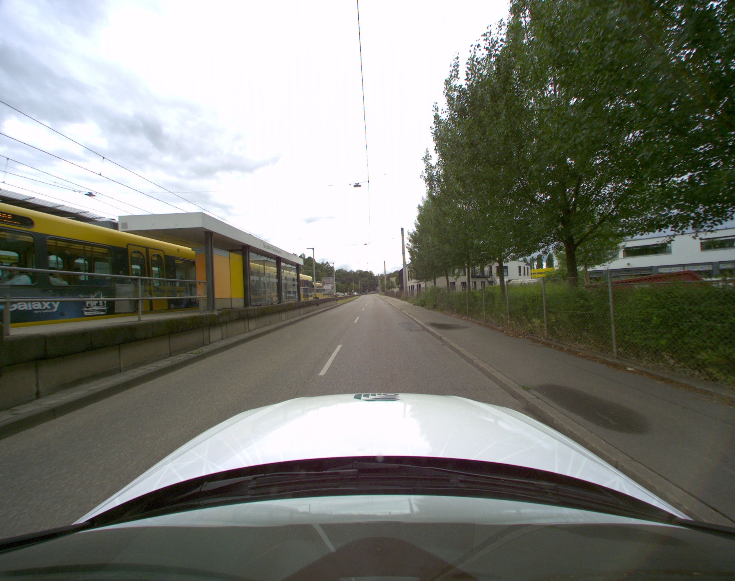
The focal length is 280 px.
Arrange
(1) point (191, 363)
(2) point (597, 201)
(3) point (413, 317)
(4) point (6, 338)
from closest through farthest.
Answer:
(4) point (6, 338)
(1) point (191, 363)
(2) point (597, 201)
(3) point (413, 317)

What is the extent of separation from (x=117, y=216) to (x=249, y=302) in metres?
4.45

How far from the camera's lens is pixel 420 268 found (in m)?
24.3

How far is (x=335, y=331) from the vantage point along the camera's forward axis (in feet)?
35.5

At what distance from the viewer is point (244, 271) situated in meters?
10.4

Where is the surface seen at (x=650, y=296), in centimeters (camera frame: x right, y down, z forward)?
(427, 12, 422)

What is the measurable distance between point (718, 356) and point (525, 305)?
4547 millimetres

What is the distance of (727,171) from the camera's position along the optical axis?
3.27 metres

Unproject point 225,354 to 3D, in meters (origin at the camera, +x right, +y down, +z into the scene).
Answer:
(-3.70, 1.63, 6.90)

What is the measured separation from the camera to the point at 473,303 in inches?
541

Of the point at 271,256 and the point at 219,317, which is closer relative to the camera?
the point at 219,317

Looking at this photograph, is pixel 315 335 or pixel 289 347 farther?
pixel 315 335

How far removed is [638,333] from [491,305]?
21.0 ft

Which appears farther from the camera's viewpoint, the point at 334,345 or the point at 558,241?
the point at 558,241

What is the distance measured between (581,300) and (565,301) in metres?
0.95

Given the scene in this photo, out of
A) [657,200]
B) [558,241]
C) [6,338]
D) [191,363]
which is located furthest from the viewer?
[558,241]

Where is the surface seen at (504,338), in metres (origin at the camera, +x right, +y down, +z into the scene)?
(3.62, 1.34, 7.56)

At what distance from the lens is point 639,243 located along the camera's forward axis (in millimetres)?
36526

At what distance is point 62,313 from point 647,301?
11655mm

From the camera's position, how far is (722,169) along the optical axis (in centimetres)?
330

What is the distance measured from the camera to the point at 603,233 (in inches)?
233

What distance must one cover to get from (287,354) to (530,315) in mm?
6687

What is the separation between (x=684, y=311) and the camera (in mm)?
3954
